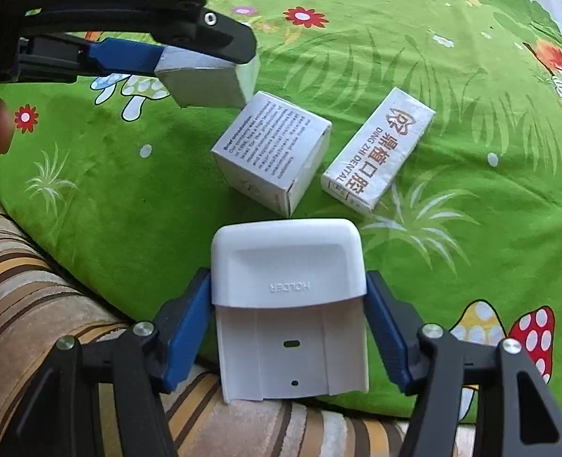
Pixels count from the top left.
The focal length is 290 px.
Tell me how far into the scene the long dental box at <379, 151> sits, measured from the camera. (in inches) Just the number.
Answer:
5.5
Camera distance of the white holder at <290, 309>? (in inches) Just the number.
Answer:
4.5
What margin of depth does the cloth at <425, 94> have over the white carton at <271, 155>? (in inches) Just the number.
Answer:
1.9
Who's farther from the camera here, the spot at <475, 298> or the spot at <194, 291>?
Answer:
spot at <475, 298>
closer one? the spot at <280, 78> / the spot at <328, 377>
Answer:
spot at <328, 377>
I'd like the distance from the camera to the spot at <484, 285>. (in inches) Just the number.
Answer:
5.2
